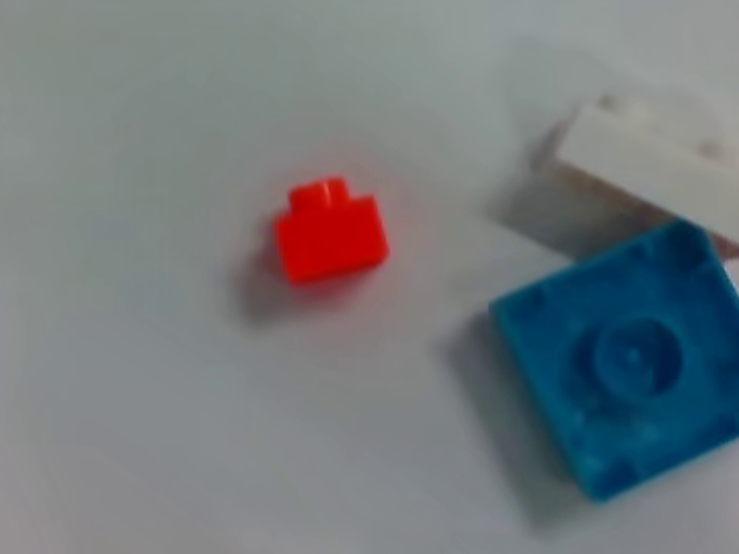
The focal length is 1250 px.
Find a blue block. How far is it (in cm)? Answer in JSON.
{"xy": [647, 366], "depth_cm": 18.3}
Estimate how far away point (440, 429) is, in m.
0.192
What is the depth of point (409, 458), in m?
0.192
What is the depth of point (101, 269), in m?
0.200
